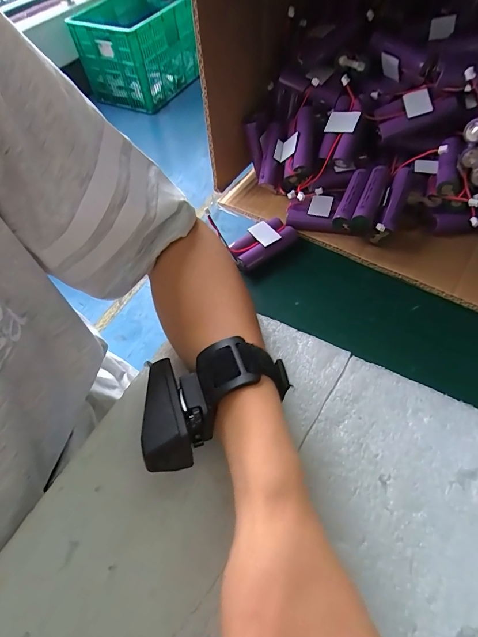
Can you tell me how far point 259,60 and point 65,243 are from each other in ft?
1.019

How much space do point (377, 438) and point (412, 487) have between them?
0.034 m

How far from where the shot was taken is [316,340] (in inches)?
10.94

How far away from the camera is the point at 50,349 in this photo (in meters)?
0.258

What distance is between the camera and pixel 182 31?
6.192 ft

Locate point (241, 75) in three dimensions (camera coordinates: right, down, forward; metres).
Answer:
(0.003, -0.299, 0.421)

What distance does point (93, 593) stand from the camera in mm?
196

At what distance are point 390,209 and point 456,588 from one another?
0.892ft

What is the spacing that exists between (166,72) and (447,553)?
241.0 centimetres

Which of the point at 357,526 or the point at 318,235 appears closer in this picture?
the point at 357,526

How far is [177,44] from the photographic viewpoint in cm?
196.8

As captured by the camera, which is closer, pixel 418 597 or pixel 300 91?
pixel 418 597

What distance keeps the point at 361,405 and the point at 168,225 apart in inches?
7.61

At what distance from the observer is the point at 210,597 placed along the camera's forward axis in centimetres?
19.4

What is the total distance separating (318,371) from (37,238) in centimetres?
21.1

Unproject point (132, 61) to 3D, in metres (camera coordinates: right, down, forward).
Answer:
(-0.556, -1.345, 1.790)

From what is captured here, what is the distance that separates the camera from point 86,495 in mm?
226

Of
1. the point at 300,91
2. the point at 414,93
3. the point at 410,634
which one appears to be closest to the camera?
the point at 410,634

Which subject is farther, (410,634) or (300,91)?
(300,91)

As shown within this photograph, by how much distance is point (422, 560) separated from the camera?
7.69 inches

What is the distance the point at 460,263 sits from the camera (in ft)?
1.040

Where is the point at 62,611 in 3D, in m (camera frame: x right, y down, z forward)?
(-0.099, 0.165, 0.192)

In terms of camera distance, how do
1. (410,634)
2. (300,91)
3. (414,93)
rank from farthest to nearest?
(300,91)
(414,93)
(410,634)
